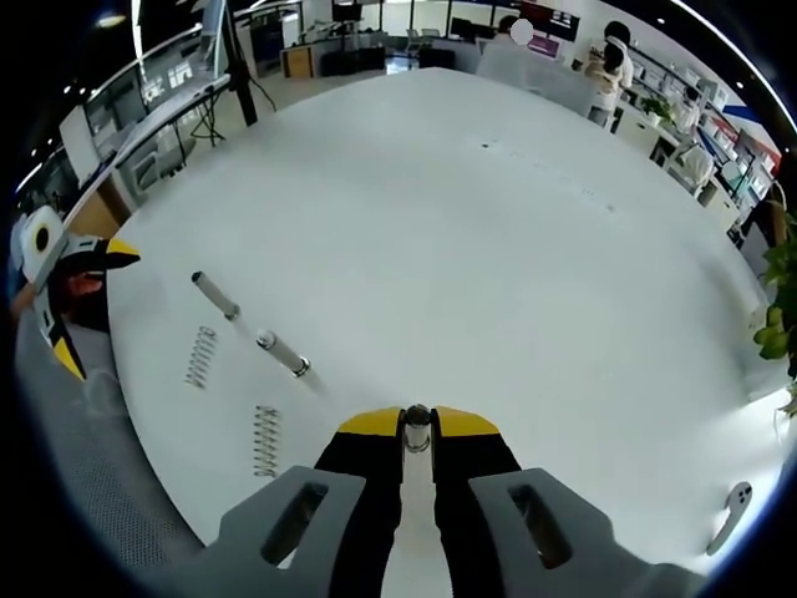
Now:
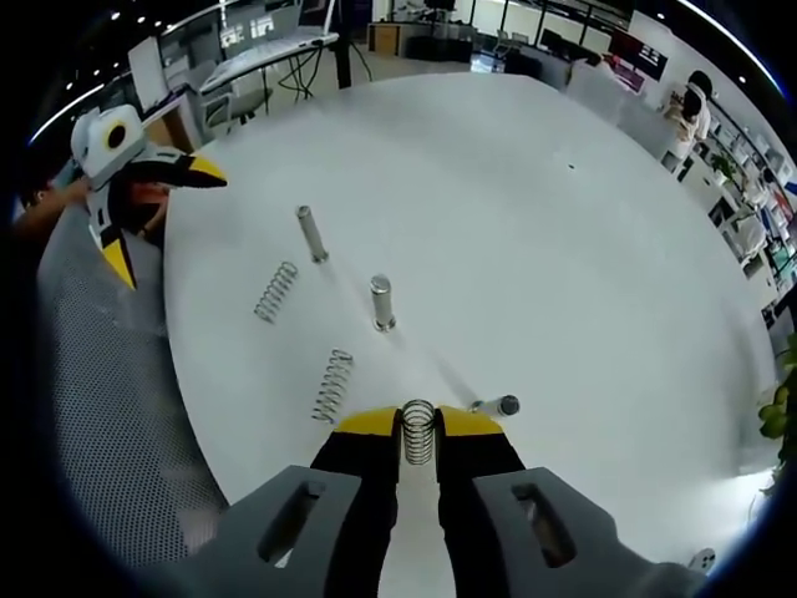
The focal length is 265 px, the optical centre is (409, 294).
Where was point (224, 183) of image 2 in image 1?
[138, 258]
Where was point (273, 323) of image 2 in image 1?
[205, 388]
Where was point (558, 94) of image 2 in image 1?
[473, 78]
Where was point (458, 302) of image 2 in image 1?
[371, 328]
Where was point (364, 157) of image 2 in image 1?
[267, 195]
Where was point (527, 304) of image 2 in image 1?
[451, 311]
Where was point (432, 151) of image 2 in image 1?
[334, 170]
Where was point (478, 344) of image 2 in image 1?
[401, 369]
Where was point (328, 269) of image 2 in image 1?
[241, 325]
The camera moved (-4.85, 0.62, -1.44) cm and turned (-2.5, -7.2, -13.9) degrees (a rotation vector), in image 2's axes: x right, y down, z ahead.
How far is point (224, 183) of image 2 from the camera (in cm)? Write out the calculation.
Same point in image 1: (138, 258)
Lens distortion: too large to triangulate
Depth: about 20.0 cm
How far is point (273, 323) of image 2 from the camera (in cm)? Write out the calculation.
Same point in image 1: (205, 388)
Lens distortion: too large to triangulate
Depth: about 19.9 cm
